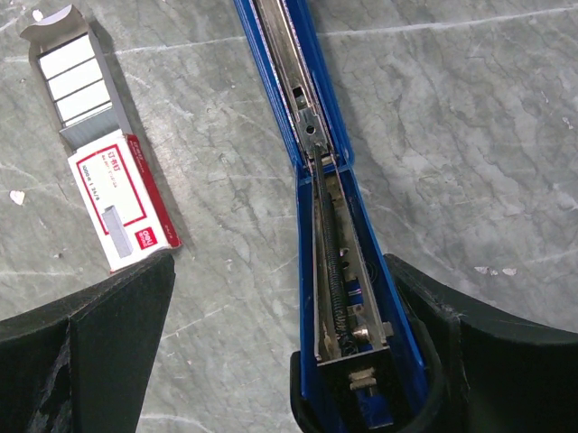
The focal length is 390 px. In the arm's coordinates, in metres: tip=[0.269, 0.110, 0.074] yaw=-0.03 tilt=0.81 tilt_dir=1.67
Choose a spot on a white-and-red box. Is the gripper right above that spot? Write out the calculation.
White-and-red box: at (107, 162)
Going straight down, the gripper lands at: (295, 239)
Gap right in the image ≈ -0.099 m
Gap up in the image ≈ 0.043 m
Image right, in the arm's axes = (cos(yaw), sin(yaw)) = (cos(-0.03), sin(-0.03)) = (1.000, -0.030)
Image up, in the arm's axes = (-sin(yaw), cos(yaw)) = (0.030, 1.000)
Move = gap right · image right + gap up · image up = -0.099 · (1.000, -0.030) + 0.043 · (0.030, 1.000) = (-0.098, 0.046) m
Target = tip + move = (0.269, 0.110) + (-0.098, 0.046) = (0.171, 0.156) m
Distance to move = √((-0.098)² + 0.046²) = 0.108 m
Lined up (within 0.02 m)? 0.108 ≥ 0.02, so no
